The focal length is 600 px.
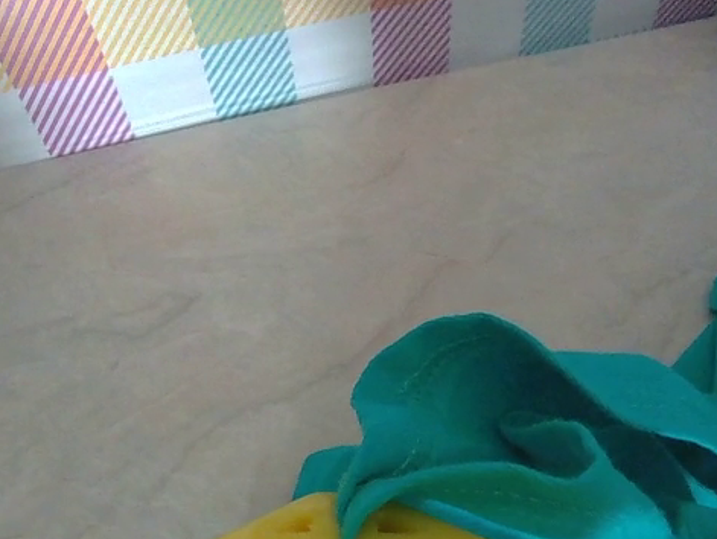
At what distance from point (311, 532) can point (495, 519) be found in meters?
0.026

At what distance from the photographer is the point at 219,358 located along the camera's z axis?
430mm

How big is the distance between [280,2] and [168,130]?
0.173 meters

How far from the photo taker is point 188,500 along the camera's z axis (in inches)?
14.14

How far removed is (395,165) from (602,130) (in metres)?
0.204

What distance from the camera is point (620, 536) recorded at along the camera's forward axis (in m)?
0.088

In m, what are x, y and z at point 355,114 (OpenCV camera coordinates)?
(-0.003, -0.159, 0.627)

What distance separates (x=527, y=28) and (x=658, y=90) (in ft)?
0.513

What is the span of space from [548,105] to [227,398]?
436 mm

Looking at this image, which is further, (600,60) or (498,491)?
(600,60)

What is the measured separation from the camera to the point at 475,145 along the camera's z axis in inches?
22.90

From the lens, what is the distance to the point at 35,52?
0.539 meters

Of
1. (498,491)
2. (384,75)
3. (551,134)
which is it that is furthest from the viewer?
(384,75)

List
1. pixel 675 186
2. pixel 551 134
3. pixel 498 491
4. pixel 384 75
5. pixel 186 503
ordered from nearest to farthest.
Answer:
pixel 498 491 < pixel 186 503 < pixel 675 186 < pixel 551 134 < pixel 384 75

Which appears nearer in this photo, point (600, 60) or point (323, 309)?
point (323, 309)

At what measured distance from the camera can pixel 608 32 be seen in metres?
0.721

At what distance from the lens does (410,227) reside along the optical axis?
511 mm

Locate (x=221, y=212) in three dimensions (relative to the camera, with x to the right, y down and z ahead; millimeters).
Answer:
(-123, -51, 538)

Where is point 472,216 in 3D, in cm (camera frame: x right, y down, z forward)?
(9.7, -4.4, 51.6)

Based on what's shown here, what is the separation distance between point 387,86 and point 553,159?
20.3cm

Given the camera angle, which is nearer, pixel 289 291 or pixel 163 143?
pixel 289 291

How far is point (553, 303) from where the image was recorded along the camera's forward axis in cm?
44.8

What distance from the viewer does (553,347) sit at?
1.387 ft
